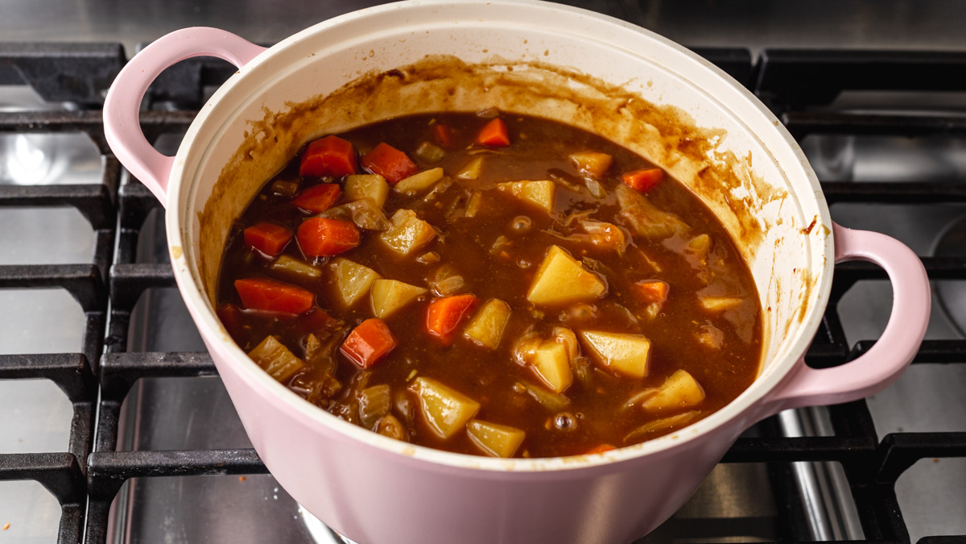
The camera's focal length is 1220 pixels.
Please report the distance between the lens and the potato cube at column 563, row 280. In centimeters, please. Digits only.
50.3
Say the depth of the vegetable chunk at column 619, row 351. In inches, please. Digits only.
19.1
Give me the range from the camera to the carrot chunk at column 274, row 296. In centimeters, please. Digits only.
49.0
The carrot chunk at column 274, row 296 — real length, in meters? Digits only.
0.032
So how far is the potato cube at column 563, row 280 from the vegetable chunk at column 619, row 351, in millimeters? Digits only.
40
